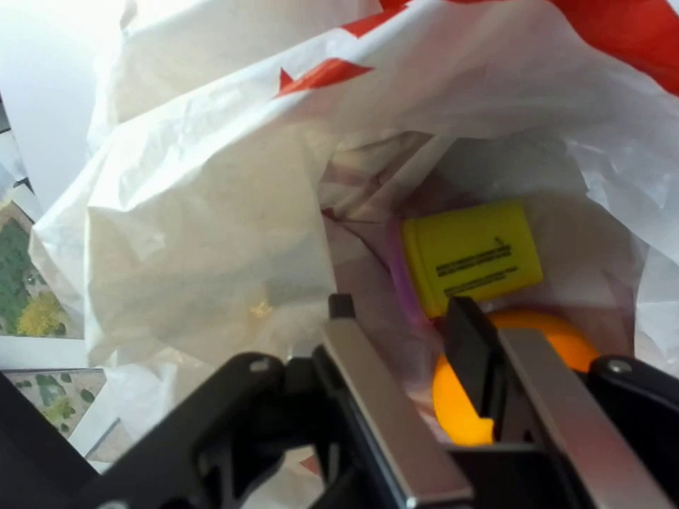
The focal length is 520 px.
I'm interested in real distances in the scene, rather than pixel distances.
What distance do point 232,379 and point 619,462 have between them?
7.0cm

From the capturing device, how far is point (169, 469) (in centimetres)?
8.1

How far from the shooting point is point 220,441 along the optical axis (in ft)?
0.30

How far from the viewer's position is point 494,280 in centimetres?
19.3

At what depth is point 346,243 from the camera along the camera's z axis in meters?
0.23

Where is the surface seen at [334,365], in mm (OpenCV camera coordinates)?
(-1, 25, 118)

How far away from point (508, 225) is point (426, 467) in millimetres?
134

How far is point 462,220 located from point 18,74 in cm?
25.6

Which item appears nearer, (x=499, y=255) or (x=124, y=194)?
(x=124, y=194)

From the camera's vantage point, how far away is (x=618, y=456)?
0.271 ft

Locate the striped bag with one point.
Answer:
(206, 212)

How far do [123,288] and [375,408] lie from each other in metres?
0.10

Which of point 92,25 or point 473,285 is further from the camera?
point 92,25

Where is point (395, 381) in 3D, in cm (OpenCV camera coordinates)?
(1.1, 2.5, 10.4)

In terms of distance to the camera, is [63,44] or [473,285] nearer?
[473,285]

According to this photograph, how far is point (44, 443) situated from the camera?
813 mm

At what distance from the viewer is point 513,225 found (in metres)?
0.19

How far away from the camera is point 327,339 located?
4.98 inches
